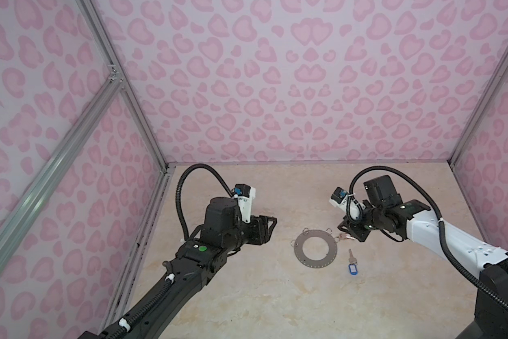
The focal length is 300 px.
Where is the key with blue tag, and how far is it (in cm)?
(353, 270), 92.9 cm
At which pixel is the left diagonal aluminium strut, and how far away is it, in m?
(112, 84), 0.901 m
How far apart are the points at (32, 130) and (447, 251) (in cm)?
86.8
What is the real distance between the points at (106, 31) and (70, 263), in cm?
64.0
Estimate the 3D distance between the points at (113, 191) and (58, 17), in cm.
47.3
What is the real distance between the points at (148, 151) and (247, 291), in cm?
67.0
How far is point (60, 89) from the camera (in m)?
0.743
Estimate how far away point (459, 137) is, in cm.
117.2
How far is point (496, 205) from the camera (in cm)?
103.1
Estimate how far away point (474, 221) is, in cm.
107.8
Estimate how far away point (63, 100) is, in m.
0.746
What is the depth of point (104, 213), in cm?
90.8
